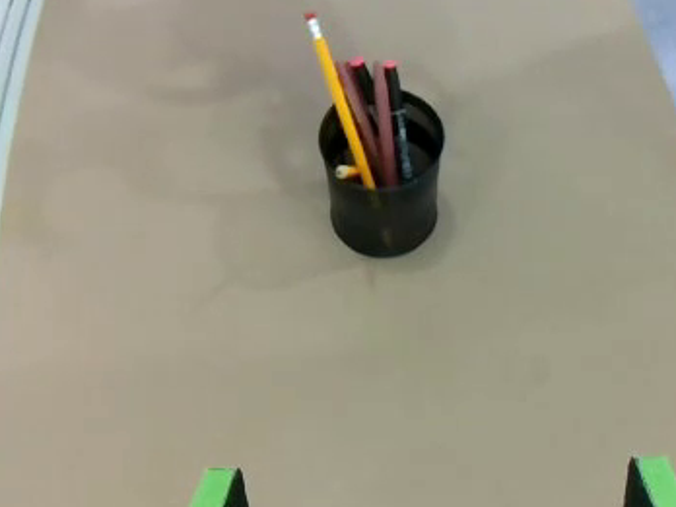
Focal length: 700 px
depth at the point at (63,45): 25.8 in
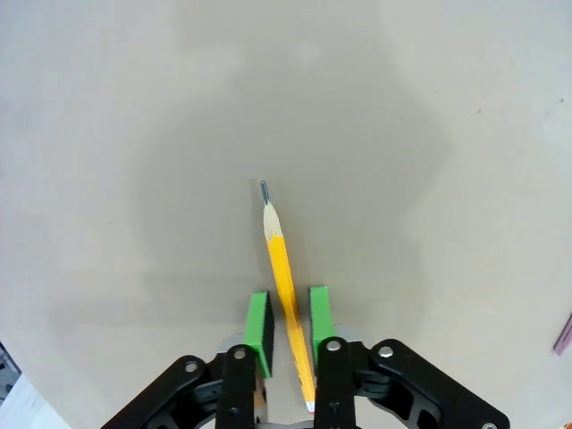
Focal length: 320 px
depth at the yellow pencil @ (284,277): 5.8 in
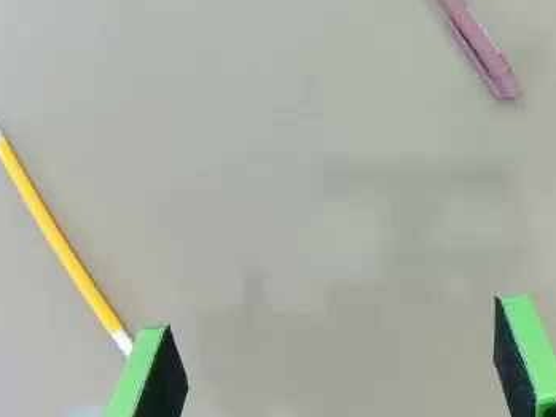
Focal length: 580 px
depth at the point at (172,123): 10.7 in
